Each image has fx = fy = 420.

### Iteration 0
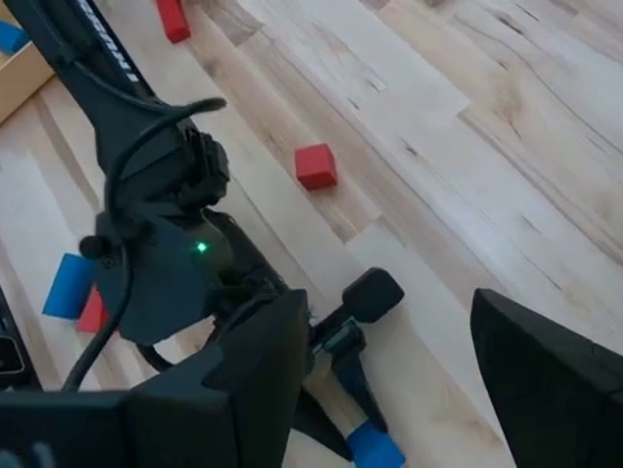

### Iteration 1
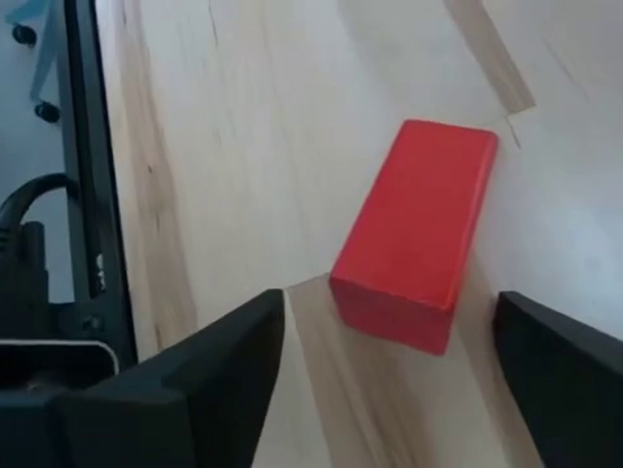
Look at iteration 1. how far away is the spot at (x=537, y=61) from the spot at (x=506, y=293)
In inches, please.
2.5
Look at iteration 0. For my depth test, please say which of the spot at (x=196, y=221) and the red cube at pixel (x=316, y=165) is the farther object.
red cube at pixel (x=316, y=165)
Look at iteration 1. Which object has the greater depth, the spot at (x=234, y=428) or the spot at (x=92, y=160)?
spot at (x=92, y=160)
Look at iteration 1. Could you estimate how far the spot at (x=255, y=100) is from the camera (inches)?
5.3
